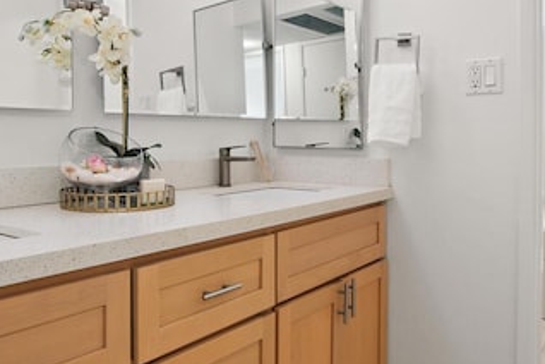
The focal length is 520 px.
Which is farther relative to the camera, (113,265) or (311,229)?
(311,229)

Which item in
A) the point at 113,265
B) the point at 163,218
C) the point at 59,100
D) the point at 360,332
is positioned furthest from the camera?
the point at 360,332

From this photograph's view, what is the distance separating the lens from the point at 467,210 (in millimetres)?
1765

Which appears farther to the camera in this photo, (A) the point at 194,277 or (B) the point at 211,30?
(B) the point at 211,30

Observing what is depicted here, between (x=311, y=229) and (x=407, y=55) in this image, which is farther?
(x=407, y=55)

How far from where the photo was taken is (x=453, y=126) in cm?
177

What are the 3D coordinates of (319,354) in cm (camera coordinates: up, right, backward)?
(-50, 13, -152)

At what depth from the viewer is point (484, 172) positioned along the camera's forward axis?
172cm

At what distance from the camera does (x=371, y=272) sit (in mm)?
1802

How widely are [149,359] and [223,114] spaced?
119 centimetres

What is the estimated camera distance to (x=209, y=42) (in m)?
1.98

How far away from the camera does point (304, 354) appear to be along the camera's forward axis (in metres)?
1.46

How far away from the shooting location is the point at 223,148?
77.6 inches

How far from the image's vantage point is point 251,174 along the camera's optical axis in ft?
7.09

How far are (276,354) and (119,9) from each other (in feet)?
3.76

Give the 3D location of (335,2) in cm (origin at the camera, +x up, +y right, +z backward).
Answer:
(70, 24, -199)

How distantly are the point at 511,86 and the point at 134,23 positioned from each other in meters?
1.24

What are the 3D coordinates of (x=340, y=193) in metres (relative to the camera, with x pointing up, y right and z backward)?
(-0.03, 0.22, -1.70)

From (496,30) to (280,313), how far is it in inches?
44.7

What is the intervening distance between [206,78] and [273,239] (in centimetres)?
88

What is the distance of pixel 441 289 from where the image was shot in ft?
6.02

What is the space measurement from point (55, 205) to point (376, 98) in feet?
3.64

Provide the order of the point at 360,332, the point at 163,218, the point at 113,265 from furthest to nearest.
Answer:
the point at 360,332 → the point at 163,218 → the point at 113,265
